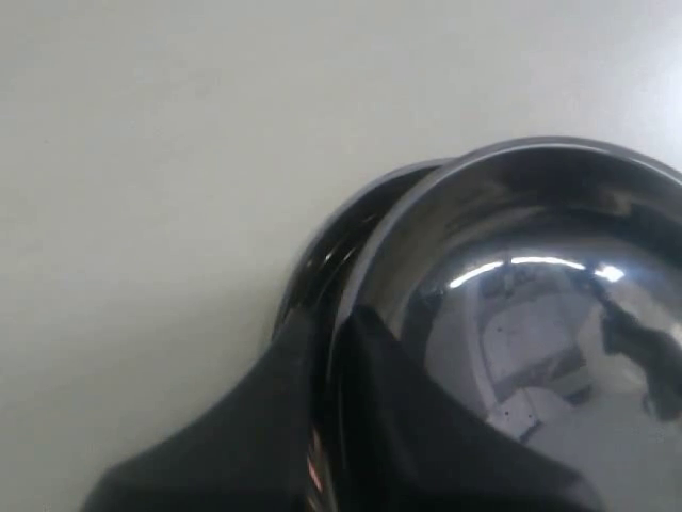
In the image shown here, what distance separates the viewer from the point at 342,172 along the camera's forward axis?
0.232 m

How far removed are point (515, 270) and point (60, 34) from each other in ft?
0.639

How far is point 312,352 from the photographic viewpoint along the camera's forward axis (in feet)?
0.311

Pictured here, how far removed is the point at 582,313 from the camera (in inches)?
6.64

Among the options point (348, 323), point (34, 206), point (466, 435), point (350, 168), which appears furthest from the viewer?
point (350, 168)

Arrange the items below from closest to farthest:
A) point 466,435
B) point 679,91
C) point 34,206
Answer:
point 466,435 → point 34,206 → point 679,91

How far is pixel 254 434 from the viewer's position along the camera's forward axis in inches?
2.58

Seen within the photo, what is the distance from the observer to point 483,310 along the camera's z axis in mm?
164

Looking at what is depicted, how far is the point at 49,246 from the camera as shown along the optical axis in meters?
0.190

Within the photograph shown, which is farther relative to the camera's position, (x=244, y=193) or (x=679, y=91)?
(x=679, y=91)

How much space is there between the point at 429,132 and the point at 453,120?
1.5 cm

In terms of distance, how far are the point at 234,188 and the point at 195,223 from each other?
0.072 feet

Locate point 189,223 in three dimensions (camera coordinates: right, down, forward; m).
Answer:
(-0.059, -0.004, 0.207)

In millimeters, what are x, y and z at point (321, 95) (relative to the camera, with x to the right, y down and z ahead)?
(-8, -62, 239)

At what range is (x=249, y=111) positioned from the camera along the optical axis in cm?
22.6

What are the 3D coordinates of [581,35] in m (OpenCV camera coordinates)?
(0.136, -0.110, 0.297)

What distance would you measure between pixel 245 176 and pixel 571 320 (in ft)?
0.439

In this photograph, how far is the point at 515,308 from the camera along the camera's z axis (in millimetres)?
166

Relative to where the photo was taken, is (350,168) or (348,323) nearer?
(348,323)

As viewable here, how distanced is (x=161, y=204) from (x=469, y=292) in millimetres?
121

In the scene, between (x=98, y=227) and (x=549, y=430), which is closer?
(x=549, y=430)

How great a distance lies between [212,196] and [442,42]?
0.469 feet

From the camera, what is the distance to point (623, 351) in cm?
16.7
